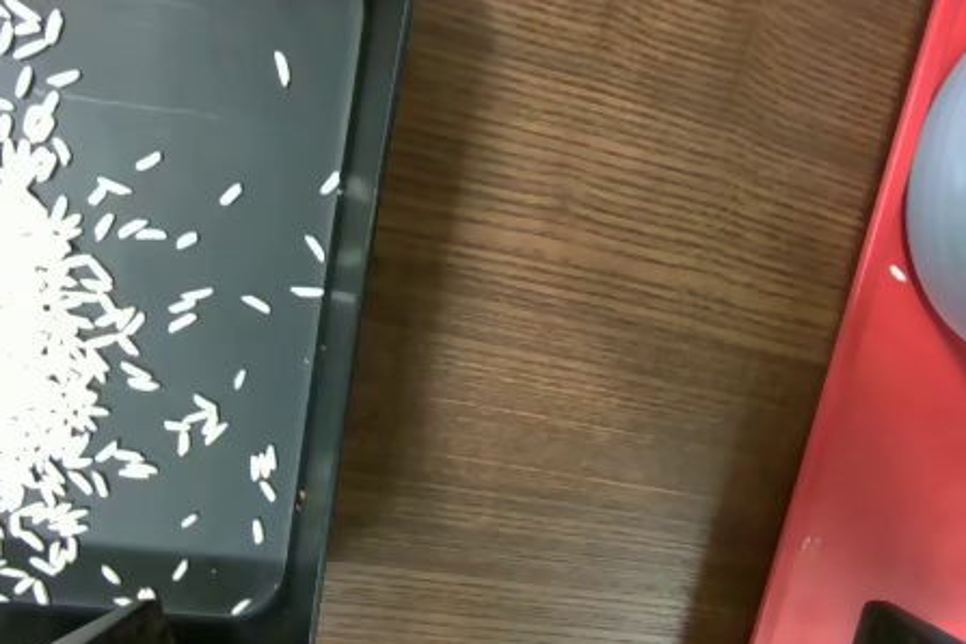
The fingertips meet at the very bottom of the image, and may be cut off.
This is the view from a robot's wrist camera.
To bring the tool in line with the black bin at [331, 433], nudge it left.
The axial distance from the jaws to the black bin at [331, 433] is 7cm.
